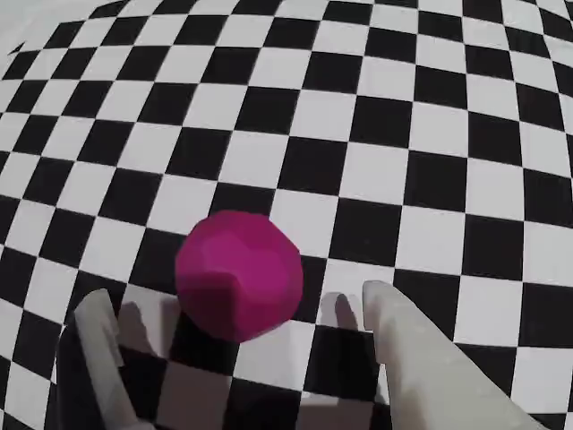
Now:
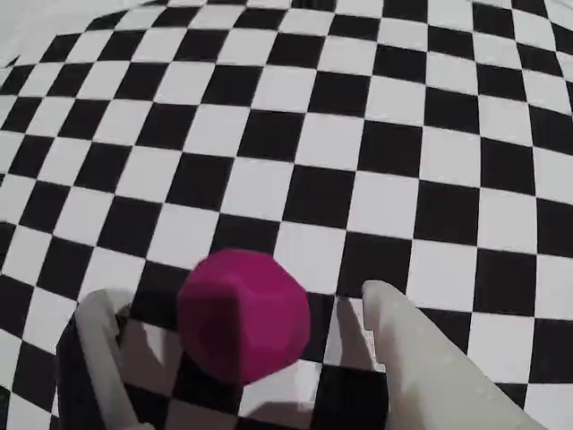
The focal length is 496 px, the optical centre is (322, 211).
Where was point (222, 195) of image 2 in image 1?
[220, 165]
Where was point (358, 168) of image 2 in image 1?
[350, 139]
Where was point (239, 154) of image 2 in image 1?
[236, 128]
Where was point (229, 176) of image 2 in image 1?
[227, 147]
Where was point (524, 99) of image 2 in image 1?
[511, 78]
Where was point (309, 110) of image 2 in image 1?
[303, 87]
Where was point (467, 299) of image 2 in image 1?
[456, 263]
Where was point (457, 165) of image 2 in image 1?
[445, 137]
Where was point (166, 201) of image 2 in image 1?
[166, 172]
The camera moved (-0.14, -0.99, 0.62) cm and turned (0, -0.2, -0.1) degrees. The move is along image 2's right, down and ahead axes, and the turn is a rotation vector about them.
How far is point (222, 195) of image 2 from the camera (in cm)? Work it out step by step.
In image 1: (220, 165)
Lens distortion: small
Without the rotation = (220, 165) rotated by (0, 0.2, 0.1) degrees = (222, 165)
Disparity in y = 165 - 195 = -30 px
Pixels from centre = 165 - 211 = -46 px
Depth = (focal length · move down - pixels from centre · move ahead) / disparity = (496 · (-0.99) - (-46) · 0.62) / (-30) = (-491.04 - (-28.52)) / (-30) = -462.52 / (-30) = 15.4 cm
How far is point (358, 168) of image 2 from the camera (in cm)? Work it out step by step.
In image 1: (350, 139)
Lens distortion: small
Without the rotation = (350, 139) rotated by (0, 0.2, 0.1) degrees = (352, 139)
Disparity in y = 139 - 168 = -29 px
Pixels from centre = 139 - 211 = -72 px
Depth = (focal length · move down - pixels from centre · move ahead) / disparity = (496 · (-0.99) - (-72) · 0.62) / (-29) = (-491.04 - (-44.64)) / (-29) = -446.4 / (-29) = 15.4 cm
